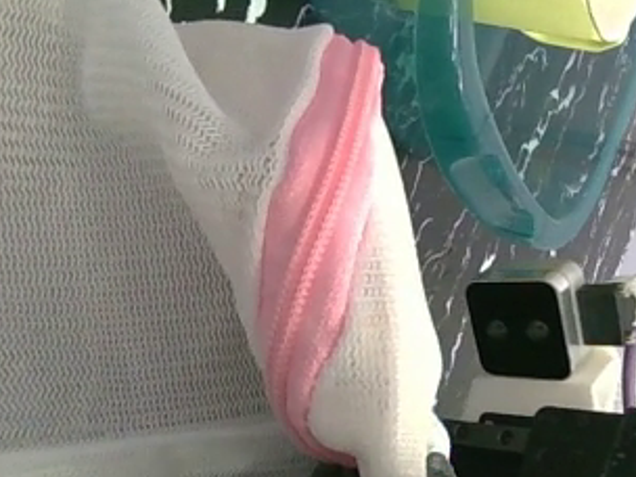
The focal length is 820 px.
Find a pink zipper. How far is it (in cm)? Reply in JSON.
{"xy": [316, 216], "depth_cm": 10.9}
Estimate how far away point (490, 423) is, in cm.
30.8
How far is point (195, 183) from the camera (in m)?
0.12
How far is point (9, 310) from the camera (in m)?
0.14
